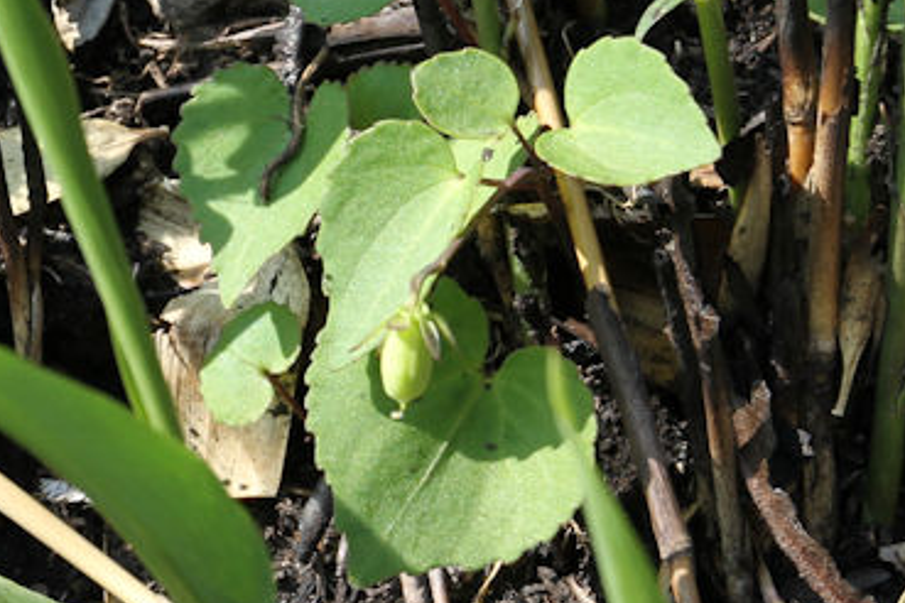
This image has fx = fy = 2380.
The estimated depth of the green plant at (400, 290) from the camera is 309 millimeters.
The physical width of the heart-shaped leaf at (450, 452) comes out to 39 millimeters.
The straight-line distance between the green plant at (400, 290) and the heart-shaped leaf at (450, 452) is 31 millimeters.
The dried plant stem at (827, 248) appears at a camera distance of 333 millimeters.
